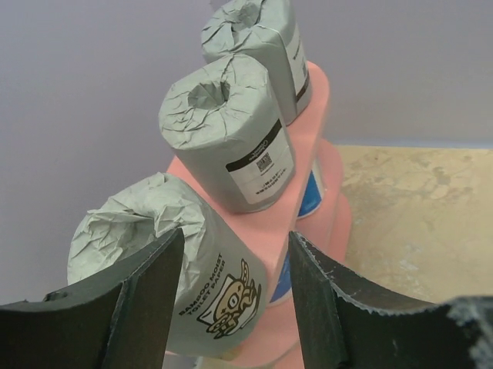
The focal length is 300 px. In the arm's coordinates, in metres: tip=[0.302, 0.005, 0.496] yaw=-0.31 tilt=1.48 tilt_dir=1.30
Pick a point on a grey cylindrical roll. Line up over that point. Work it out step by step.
Grey cylindrical roll: at (221, 123)
Spot straight below the gripper: (342, 356)
Error right in the picture: about -0.018 m
Error up in the picture: about 0.103 m
Picture right, in the arm's axes = (cos(yaw), sin(yaw)) = (cos(-0.31), sin(-0.31)) = (0.952, -0.305)
Picture up, in the arm's axes = (-sin(yaw), cos(yaw)) = (0.305, 0.952)
Move = error right * picture right + error up * picture up = -0.018 * (0.952, -0.305) + 0.103 * (0.305, 0.952) = (0.014, 0.104) m
New position = tip + move = (0.302, 0.005) + (0.014, 0.104) = (0.316, 0.109) m
Distance to move = sqrt(0.014^2 + 0.104^2) = 0.105 m
Already lined up (within 0.02 m)? 0.105 >= 0.02, so no
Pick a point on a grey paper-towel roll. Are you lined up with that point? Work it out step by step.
Grey paper-towel roll: at (219, 303)
Spot straight below the gripper: (342, 356)
Error right in the picture: about -0.031 m
Error up in the picture: about -0.016 m (as if seen from straight overhead; perspective puts the point's pixel above the landing spot)
Picture right, in the arm's axes = (cos(yaw), sin(yaw)) = (cos(-0.31), sin(-0.31)) = (0.952, -0.305)
Picture up, in the arm's axes = (-sin(yaw), cos(yaw)) = (0.305, 0.952)
Move = error right * picture right + error up * picture up = -0.031 * (0.952, -0.305) + (-0.016) * (0.305, 0.952) = (-0.034, -0.006) m
New position = tip + move = (0.302, 0.005) + (-0.034, -0.006) = (0.268, -0.001) m
Distance to move = sqrt((-0.034)^2 + (-0.006)^2) = 0.035 m
Lined up (within 0.02 m)? 0.035 >= 0.02, so no
